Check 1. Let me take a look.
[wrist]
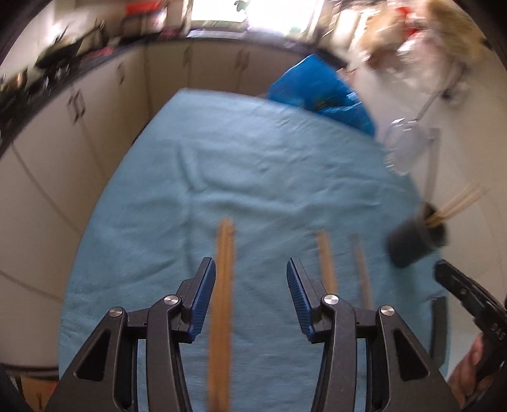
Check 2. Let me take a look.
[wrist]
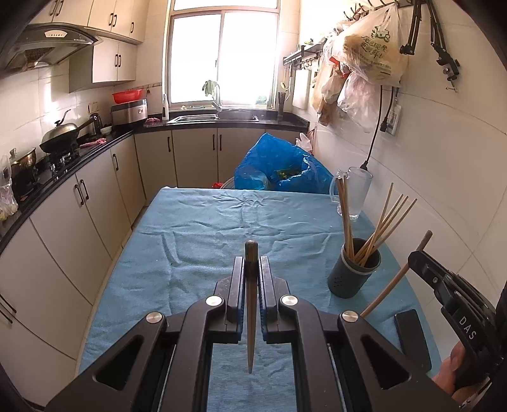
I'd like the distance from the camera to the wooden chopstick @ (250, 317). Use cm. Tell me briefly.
Close to 11.9 cm.
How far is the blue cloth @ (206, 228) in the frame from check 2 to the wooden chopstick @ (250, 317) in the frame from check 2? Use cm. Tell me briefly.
It's about 38.5 cm.
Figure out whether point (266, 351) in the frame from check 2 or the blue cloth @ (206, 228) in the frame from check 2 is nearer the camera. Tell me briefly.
Point (266, 351) in the frame from check 2 is the nearer one.
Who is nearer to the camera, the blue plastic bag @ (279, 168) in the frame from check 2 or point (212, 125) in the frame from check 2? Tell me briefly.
The blue plastic bag @ (279, 168) in the frame from check 2, it seems.
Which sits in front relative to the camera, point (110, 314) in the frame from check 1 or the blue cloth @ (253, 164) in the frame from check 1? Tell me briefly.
That would be point (110, 314) in the frame from check 1.
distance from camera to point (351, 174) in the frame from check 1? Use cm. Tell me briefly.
About 36.4 cm.
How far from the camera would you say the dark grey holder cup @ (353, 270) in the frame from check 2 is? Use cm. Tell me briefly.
That's 29.3 cm.
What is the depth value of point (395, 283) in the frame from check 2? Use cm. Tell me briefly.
I'd estimate 15.1 cm.
